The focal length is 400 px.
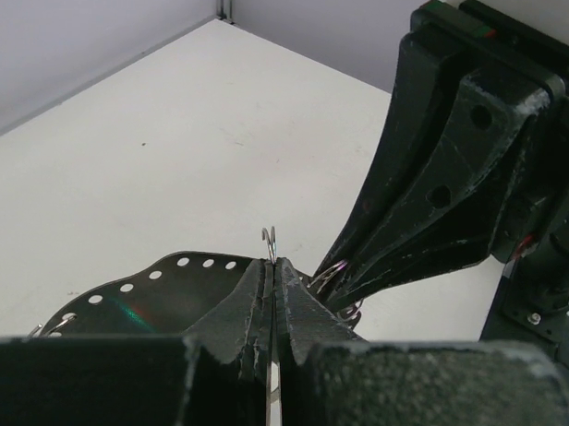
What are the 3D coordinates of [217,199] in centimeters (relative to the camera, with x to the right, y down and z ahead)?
(-9.2, -1.8, 54.7)

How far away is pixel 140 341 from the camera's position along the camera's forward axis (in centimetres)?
3.4

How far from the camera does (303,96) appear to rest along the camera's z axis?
714 mm

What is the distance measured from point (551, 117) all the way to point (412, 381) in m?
0.116

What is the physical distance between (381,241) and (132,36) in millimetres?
738

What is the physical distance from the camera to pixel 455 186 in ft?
0.438

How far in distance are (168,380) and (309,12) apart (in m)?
0.884

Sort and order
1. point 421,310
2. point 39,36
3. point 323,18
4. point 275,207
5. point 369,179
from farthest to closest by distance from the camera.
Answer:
point 323,18, point 39,36, point 275,207, point 421,310, point 369,179

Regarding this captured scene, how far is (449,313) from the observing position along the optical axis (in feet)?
1.550

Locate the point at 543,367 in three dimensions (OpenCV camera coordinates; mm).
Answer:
(22, 13, 33)

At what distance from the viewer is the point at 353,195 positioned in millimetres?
577

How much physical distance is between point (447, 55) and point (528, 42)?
0.075 ft

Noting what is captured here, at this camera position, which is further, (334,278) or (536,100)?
(334,278)

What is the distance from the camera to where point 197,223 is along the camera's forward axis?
520mm

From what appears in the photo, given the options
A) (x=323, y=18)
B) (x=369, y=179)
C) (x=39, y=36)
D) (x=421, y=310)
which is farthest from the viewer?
(x=323, y=18)

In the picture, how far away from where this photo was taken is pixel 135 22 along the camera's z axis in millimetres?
726

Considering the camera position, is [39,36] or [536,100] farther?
[39,36]

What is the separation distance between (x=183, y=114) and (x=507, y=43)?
0.594 metres

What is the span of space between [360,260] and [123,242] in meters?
0.396

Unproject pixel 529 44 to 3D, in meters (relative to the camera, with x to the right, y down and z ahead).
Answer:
(0.071, -0.049, 0.117)

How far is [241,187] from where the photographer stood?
1.858 feet

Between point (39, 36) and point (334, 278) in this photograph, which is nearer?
point (334, 278)

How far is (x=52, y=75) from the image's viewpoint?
2.097 ft
